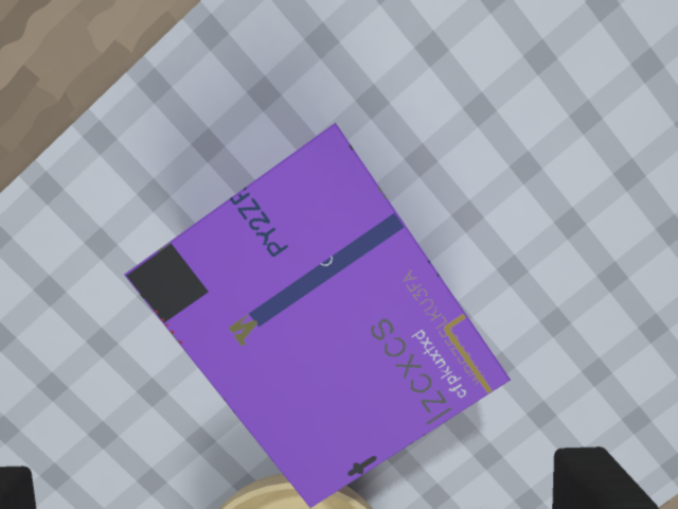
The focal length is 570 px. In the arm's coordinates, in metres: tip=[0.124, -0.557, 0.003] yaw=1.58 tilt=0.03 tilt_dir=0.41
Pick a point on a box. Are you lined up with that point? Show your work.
Box: at (319, 318)
Going straight down, the gripper lands at: (310, 329)
Gap right in the picture ≈ 0.004 m
Gap up in the picture ≈ 0.004 m
Picture right, in the arm's axes = (cos(yaw), sin(yaw)) = (cos(1.58), sin(1.58)) = (-0.009, 1.000)
Picture up, in the arm's axes = (-sin(yaw), cos(yaw)) = (-1.000, -0.009)
Move = gap right * picture right + gap up * picture up = 0.004 * (-0.009, 1.000) + 0.004 * (-1.000, -0.009) = (-0.004, 0.004) m
Target = tip + move = (0.124, -0.557) + (-0.004, 0.004) = (0.120, -0.553) m
Length of the move = sqrt((-0.004)^2 + 0.004^2) = 0.006 m
Lined up (within 0.02 m)? 0.006 < 0.02, so yes
